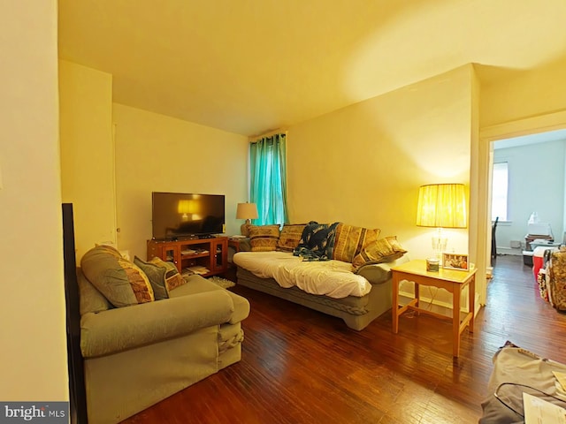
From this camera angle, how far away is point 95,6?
1763 millimetres

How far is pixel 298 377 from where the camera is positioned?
1690 millimetres

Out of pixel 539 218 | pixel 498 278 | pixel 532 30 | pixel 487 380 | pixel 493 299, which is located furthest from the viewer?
pixel 539 218

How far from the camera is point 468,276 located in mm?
2062

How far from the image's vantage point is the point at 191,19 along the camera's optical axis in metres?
1.89

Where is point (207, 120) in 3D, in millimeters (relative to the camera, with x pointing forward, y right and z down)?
(4105, -1253, -1517)

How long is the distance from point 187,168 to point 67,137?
181 centimetres

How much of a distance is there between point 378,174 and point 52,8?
3166 millimetres

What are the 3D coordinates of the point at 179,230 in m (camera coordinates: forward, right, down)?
(3.74, -1.56, 0.29)

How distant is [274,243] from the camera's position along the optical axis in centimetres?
383

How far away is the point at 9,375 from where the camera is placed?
2.21 ft

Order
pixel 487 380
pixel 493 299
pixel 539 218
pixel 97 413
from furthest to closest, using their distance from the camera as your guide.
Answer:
pixel 539 218
pixel 493 299
pixel 487 380
pixel 97 413

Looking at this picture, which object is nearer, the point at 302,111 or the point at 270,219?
the point at 302,111

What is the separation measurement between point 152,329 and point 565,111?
12.6 feet

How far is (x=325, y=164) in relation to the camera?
3.86 meters

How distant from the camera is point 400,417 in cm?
137

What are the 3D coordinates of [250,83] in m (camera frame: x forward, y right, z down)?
(2.87, -0.37, -1.49)

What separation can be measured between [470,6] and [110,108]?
332 cm

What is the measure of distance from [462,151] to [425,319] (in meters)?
1.76

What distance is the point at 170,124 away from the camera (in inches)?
156

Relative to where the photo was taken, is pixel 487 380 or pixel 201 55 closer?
pixel 487 380

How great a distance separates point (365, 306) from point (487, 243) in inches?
79.2

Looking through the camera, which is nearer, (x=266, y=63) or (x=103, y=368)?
(x=103, y=368)
